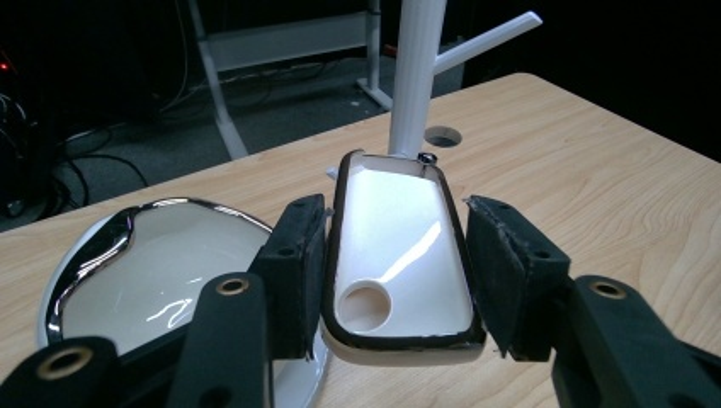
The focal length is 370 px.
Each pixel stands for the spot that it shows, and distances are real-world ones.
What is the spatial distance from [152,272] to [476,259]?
8.77 inches

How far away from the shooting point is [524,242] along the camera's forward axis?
7.7 cm

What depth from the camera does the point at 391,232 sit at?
99 millimetres

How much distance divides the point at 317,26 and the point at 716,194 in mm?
1546

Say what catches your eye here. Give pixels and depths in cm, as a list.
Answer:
- white stand (417, 68): 17.8 cm
- round white plate (160, 272): 24.4 cm
- white cup (397, 255): 9.4 cm

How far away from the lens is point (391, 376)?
10.27 inches

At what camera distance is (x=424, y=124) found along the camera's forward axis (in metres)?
0.204

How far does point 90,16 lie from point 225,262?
61.54 inches

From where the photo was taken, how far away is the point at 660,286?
0.315 m

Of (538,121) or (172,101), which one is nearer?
(538,121)

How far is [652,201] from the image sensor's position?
393 mm

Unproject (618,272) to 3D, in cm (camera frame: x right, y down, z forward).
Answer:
(22.8, 6.1, 32.5)

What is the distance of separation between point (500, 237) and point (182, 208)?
207mm

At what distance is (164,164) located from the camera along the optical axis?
4.892 feet

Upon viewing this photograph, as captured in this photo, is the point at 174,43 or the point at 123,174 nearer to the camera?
the point at 123,174

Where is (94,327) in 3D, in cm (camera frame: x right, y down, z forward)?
(-15.3, 7.0, 20.9)

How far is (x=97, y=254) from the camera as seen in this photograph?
174 mm
